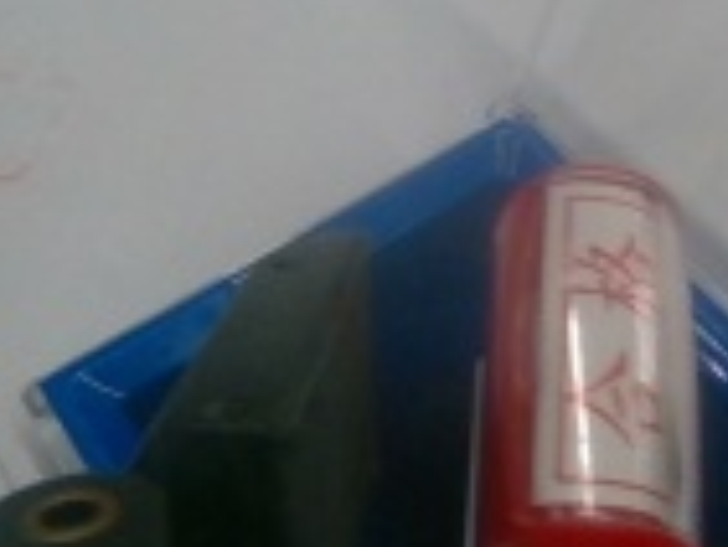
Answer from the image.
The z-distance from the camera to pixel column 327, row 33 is 217 mm.
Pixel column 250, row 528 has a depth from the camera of 75 mm.
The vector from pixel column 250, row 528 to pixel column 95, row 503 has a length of 10 mm.
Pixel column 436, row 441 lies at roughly 148 mm from the camera.
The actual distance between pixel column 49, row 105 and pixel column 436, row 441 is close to 106 mm.
